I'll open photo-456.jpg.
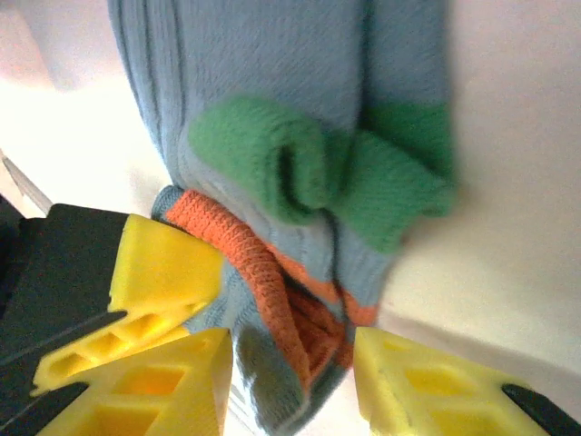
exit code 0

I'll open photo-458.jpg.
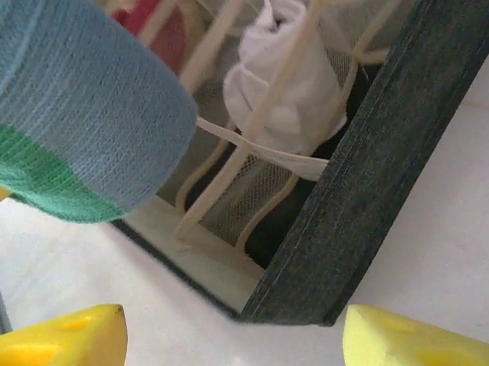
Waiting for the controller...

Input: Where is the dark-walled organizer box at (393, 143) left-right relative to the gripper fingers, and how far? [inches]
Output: Right 2.9 inches.
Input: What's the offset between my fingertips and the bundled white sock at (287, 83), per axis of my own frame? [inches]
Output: Right 1.1 inches, up 1.0 inches and forward 5.8 inches.
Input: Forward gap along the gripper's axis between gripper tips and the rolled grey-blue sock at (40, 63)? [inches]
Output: About 0.7 inches.
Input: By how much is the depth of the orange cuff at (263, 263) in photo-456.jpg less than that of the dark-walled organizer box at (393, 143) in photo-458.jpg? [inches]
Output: 3.1 inches.
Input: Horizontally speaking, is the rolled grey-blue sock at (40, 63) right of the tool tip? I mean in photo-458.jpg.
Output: No.
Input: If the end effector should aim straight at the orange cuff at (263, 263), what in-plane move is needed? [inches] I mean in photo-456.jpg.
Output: Left 0.3 inches and up 0.6 inches.
